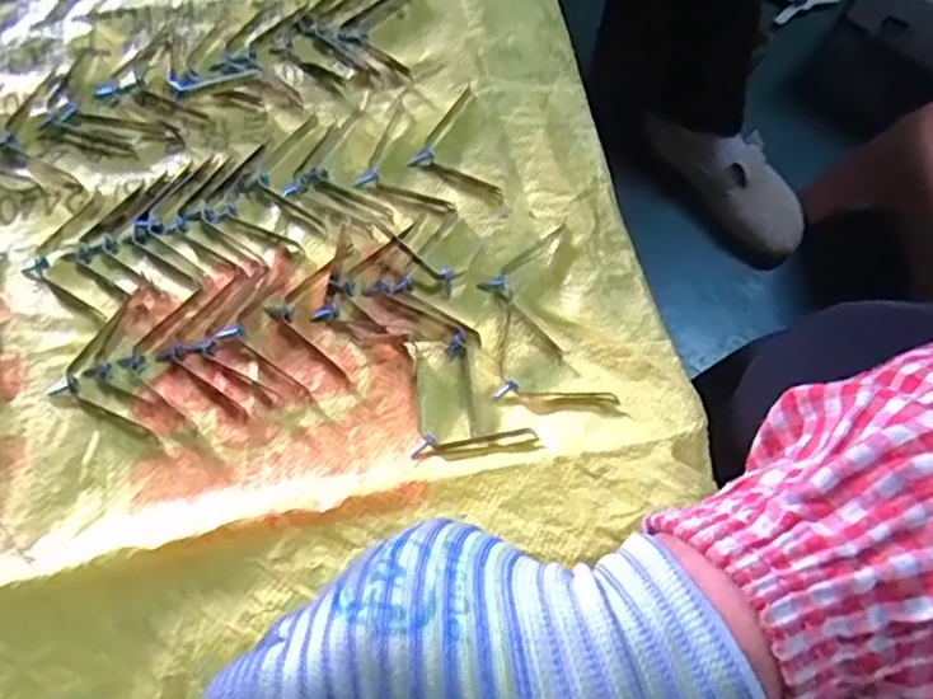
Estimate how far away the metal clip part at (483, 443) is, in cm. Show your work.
Endpoints: (412, 453), (539, 436)
Real span ≈ 6.1 cm
Span in pixels = √((539 − 412)² + (453 − 436)²) = 128 px
Focal length ≈ 720 px
Distance = focal length × real span ÷ span in pixels = 720 × 6.1 ÷ 128 = 34.3 cm
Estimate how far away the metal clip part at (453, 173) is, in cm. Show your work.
Endpoints: (470, 87), (409, 167)
Real span ≈ 5.7 cm
Span in pixels = √((470 − 409)² + (167 − 87)²) = 101 px
Distance = focal length × real span ÷ span in pixels = 720 × 5.7 ÷ 101 = 40.6 cm
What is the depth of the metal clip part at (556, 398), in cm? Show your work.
Endpoints: (493, 393), (618, 408)
Real span ≈ 6.1 cm
Span in pixels = √((618 − 493)² + (408 − 393)²) = 126 px
Distance = focal length × real span ÷ span in pixels = 720 × 6.1 ÷ 126 = 34.9 cm
